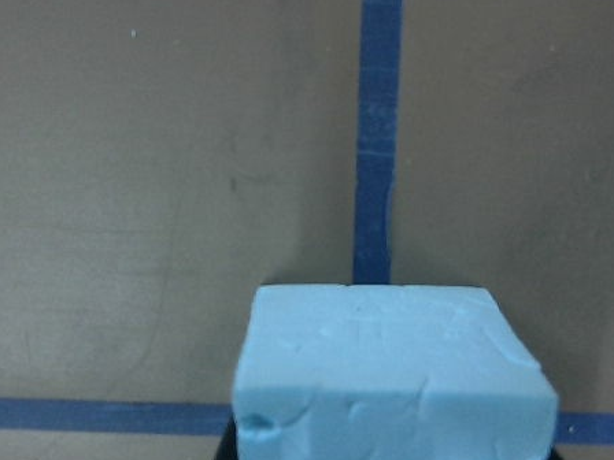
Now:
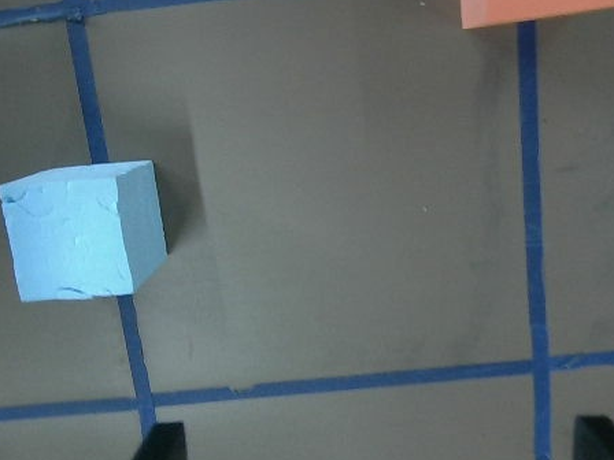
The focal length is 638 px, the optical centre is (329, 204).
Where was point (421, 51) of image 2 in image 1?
out of view
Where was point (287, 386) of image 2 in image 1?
out of view
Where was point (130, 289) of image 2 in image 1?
out of view
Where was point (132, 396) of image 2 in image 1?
out of view
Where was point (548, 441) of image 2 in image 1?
out of view
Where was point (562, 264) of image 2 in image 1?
[431, 206]
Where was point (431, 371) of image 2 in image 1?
[130, 404]
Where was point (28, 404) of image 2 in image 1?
out of view
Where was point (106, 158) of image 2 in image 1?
out of view
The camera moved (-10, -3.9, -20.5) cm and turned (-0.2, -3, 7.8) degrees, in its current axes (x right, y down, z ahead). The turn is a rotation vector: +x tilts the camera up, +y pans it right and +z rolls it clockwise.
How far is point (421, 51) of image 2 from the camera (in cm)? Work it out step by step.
Same point in image 1: out of view, so can't triangulate
Depth ~ 34.4 cm
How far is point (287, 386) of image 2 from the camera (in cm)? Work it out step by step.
Same point in image 1: out of view, so can't triangulate
Depth ~ 39.2 cm
